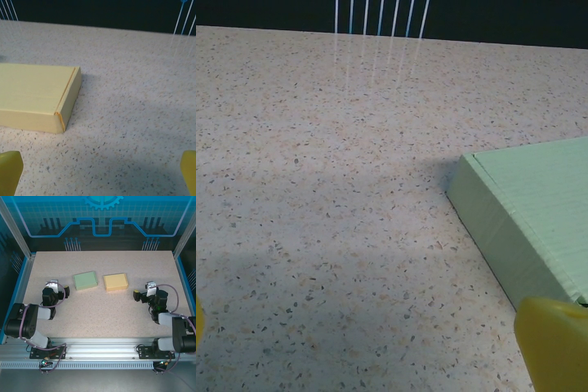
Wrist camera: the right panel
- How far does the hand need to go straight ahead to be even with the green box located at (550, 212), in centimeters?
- 8.1 cm
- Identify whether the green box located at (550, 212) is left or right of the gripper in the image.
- Right
